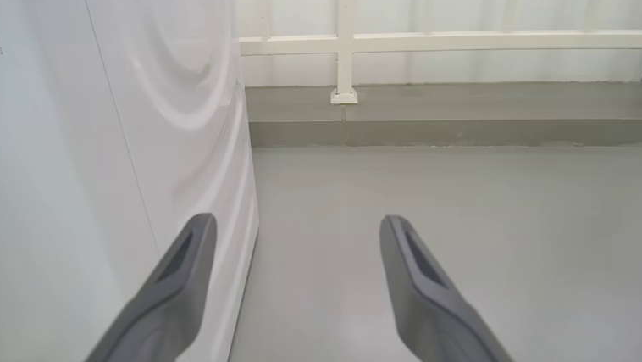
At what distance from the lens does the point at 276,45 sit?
1103mm

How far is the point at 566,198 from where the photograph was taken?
0.912m

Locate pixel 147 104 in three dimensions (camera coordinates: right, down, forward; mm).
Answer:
(-132, -59, 312)

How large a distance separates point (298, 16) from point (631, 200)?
87.2cm

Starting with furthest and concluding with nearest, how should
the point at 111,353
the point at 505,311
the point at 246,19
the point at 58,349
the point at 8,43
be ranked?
1. the point at 246,19
2. the point at 505,311
3. the point at 58,349
4. the point at 8,43
5. the point at 111,353

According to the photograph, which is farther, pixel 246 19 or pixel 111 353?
pixel 246 19

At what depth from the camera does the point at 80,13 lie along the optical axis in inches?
8.89

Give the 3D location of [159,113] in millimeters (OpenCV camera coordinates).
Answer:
(-132, -56, 335)

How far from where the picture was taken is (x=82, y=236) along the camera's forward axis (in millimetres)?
252

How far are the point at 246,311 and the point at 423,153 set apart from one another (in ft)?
2.060

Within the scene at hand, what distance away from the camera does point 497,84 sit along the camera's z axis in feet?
4.146

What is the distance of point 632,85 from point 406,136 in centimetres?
72.0

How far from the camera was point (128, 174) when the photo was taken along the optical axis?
11.11 inches

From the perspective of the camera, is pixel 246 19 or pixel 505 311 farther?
pixel 246 19

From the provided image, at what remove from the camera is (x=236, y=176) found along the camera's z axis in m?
0.626

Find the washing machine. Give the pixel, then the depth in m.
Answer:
(82, 108), 0.229 m

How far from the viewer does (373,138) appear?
1.091 meters

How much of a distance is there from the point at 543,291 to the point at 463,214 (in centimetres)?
21.8
